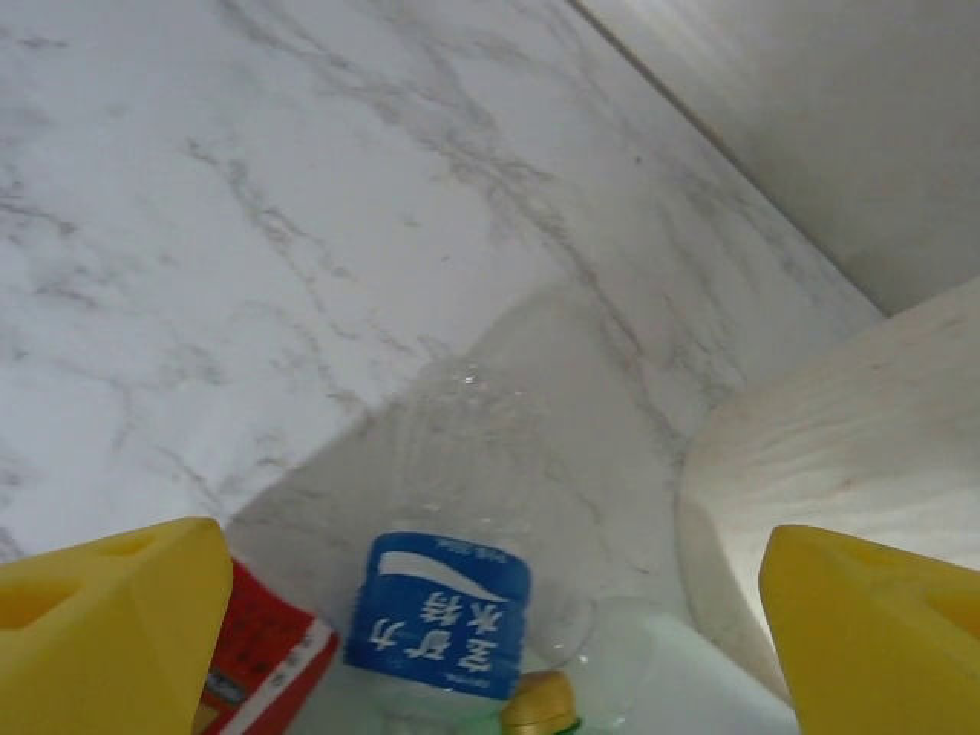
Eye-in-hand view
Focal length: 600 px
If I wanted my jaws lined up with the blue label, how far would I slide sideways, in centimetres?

Left by 1.6 centimeters.

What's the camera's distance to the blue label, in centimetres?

Approximately 19.4 centimeters.

